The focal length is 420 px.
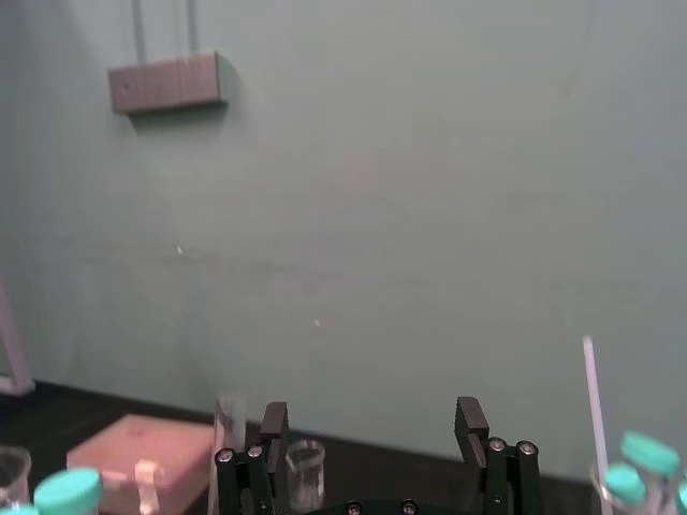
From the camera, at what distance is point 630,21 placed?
601mm

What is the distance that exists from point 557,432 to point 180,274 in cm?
80.2

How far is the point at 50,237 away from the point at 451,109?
99.2 cm

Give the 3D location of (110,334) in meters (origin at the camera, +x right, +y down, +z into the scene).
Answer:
(-0.584, 0.172, 1.030)

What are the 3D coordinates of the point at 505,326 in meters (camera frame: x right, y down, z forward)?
(0.268, 0.107, 0.720)

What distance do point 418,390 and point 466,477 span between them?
336mm

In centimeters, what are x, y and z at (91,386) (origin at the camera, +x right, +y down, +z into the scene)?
(-66.3, 31.8, 108.5)

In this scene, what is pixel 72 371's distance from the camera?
1099 millimetres

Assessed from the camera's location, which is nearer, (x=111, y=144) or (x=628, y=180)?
(x=628, y=180)

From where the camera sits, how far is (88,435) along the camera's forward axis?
1.772 feet

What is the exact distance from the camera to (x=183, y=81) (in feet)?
2.66

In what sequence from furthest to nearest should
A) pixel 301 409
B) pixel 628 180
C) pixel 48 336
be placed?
pixel 48 336, pixel 301 409, pixel 628 180

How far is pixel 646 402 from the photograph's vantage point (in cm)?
66.5

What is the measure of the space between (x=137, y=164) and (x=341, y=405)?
2.216 feet

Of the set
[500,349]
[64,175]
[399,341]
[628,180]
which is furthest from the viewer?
[64,175]

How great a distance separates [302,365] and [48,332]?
735 millimetres

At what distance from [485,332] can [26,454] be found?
0.64 m

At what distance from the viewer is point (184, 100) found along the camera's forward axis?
2.679 ft

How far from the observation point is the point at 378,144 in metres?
0.74

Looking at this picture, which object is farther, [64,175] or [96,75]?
[64,175]

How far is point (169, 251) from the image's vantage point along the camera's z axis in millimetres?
929

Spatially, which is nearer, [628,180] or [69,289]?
[628,180]

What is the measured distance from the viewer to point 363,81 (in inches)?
28.88
